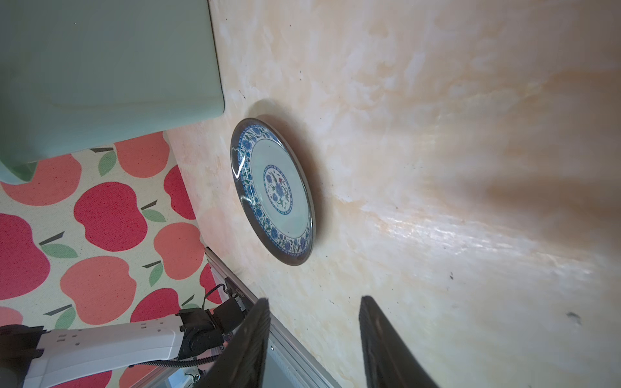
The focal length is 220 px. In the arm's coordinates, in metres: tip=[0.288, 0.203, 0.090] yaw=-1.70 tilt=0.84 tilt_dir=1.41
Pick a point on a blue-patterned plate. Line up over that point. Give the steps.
Blue-patterned plate: at (268, 174)
Going straight down, the gripper lands at: (399, 231)
Offset right in the picture ~ -0.151 m
Offset up in the picture ~ -0.008 m, after correcting for the viewing angle (in raw pixels, the point is above the landing spot)
Picture right, in the arm's axes = (cos(yaw), sin(yaw)) = (cos(-1.70), sin(-1.70)) = (-0.129, -0.992)
Picture up, in the arm's axes = (-sin(yaw), cos(yaw)) = (0.992, -0.129)
Move = offset right * picture right + offset up * picture up = -0.151 * (-0.129, -0.992) + (-0.008) * (0.992, -0.129) = (0.012, 0.151) m
Target = tip + move = (0.288, 0.203) + (0.012, 0.151) = (0.300, 0.354) m
Length of the move = sqrt(0.012**2 + 0.151**2) = 0.151 m
Already lined up (within 0.02 m)? 0.151 >= 0.02, so no
